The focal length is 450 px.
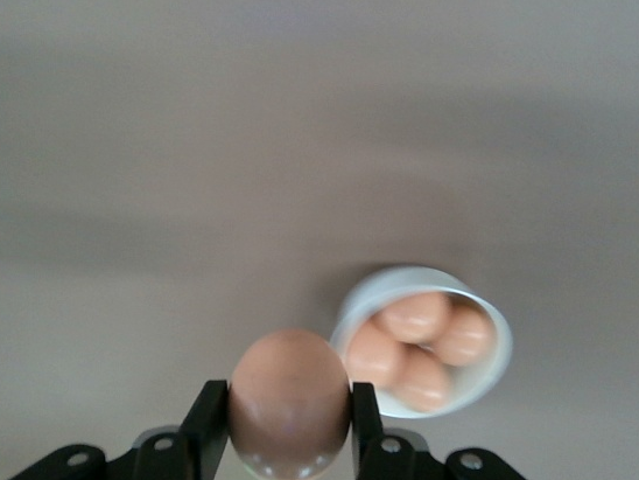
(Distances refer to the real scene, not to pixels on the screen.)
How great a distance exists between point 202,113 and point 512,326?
0.922 ft

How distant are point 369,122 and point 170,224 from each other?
5.82 inches

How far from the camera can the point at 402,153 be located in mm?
289

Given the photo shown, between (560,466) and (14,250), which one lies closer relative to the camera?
(14,250)

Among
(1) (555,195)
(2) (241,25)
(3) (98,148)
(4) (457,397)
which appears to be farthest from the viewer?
(4) (457,397)

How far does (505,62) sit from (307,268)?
0.183 m

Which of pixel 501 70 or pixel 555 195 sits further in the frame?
pixel 555 195

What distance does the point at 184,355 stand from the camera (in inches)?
14.10

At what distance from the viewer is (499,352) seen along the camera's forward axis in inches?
12.75

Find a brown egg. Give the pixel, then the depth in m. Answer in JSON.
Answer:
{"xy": [290, 410], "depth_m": 0.137}

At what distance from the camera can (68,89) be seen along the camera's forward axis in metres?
0.264

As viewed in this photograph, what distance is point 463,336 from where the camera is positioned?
12.09 inches

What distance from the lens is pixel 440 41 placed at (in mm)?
259

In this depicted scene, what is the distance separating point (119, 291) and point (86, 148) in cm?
10.6

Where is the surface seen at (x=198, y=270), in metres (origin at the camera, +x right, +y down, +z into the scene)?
(-0.086, 0.022, 0.323)

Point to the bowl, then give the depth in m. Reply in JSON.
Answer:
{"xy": [503, 347], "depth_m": 0.322}

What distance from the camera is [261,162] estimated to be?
0.289m

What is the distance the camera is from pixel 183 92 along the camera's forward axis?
267 millimetres

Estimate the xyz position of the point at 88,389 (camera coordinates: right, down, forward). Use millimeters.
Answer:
(-192, 124, 371)
